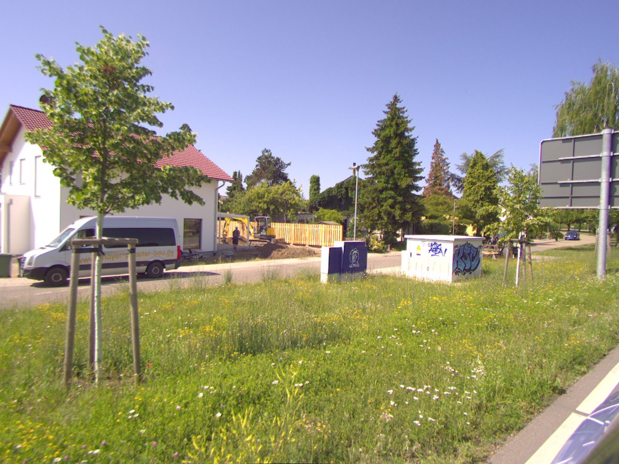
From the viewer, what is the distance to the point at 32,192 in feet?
68.6

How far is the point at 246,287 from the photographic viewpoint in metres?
13.0

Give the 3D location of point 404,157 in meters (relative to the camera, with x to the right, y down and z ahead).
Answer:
(8.31, -6.31, 34.19)

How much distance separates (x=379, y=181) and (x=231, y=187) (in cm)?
3892

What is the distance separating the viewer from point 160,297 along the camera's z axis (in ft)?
34.9

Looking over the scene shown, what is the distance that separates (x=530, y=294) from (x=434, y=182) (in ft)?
147

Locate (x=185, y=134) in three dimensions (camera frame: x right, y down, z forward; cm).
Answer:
(-167, -127, 511)

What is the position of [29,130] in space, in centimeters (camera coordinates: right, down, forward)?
(-322, -112, 426)

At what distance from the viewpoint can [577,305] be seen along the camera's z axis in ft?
25.4

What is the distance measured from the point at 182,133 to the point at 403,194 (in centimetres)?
3124

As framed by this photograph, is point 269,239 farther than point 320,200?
No

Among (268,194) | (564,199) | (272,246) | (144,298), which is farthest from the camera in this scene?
(268,194)

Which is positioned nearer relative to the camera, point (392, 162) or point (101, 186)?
point (101, 186)

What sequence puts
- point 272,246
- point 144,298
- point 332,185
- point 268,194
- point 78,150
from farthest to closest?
point 332,185
point 268,194
point 272,246
point 144,298
point 78,150

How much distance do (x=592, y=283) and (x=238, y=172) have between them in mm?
61097

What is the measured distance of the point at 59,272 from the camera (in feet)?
44.3

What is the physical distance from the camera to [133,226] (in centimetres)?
1557

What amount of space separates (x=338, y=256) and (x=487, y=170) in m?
39.2

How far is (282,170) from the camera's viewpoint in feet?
213

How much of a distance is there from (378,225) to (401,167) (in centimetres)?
528

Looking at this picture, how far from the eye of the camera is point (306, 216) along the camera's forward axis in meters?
39.7

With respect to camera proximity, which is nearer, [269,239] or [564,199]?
[564,199]

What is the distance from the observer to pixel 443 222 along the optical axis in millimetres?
39171
